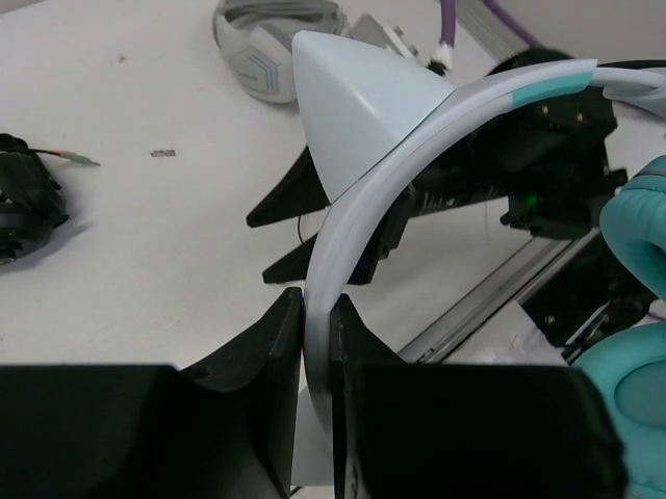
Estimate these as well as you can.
I need to know which of the spot at (384, 338) and the spot at (545, 213) is farther from the camera.
The spot at (384, 338) is farther.
Does the spot at (532, 86) appear closer to the camera than the spot at (176, 24) in this picture?
yes
Would the spot at (21, 164) be more than 300 mm from the camera in this shot?
yes
I want to know how far the spot at (310, 195) is from the camera. Report lengths in millimetres.
Roughly 322 mm.
What's the length of the vector from the spot at (21, 164) to the spot at (310, 195)? Report lengths in millimetres.
Around 331 mm.
